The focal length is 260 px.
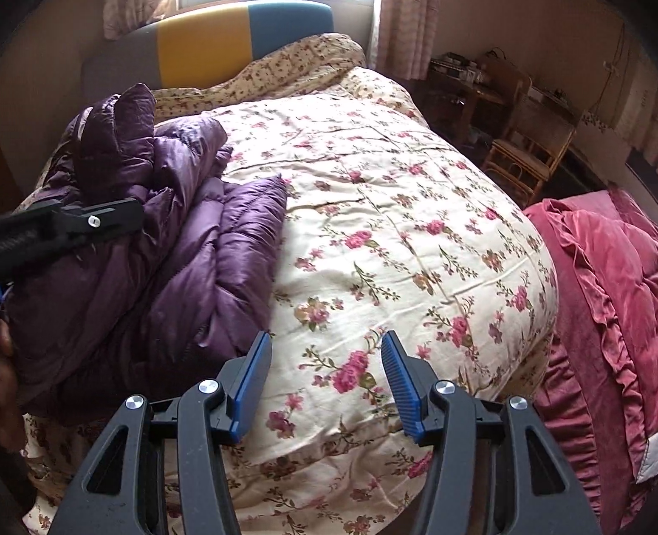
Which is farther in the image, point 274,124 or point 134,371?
point 274,124

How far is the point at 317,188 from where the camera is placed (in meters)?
0.290

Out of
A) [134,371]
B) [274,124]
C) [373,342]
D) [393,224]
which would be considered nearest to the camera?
[134,371]

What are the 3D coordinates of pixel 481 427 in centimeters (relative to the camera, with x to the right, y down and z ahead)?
(4.8, 5.0, 6.0)

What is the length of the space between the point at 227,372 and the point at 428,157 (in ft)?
1.349

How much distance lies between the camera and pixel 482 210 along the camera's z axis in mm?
293

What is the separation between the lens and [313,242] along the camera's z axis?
0.777ft

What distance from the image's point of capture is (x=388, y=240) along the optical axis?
0.244 meters

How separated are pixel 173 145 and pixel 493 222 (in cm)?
34.7

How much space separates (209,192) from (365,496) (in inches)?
10.77

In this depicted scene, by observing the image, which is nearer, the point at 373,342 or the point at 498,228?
the point at 373,342

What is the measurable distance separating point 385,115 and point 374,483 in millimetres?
580

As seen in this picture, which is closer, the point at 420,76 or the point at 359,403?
the point at 359,403

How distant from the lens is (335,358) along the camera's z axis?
0.568ft

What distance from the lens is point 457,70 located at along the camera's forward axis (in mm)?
1086

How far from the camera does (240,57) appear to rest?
2.459 feet

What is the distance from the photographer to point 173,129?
168mm

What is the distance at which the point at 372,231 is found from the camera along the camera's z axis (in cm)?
25.1

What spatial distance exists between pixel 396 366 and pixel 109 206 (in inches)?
6.35

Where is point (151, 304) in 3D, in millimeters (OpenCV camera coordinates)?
(-103, 21, 125)

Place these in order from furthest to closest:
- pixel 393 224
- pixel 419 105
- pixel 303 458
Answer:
1. pixel 419 105
2. pixel 393 224
3. pixel 303 458

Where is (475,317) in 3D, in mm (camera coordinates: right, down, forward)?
(128, 43, 199)

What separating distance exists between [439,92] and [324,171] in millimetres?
1479
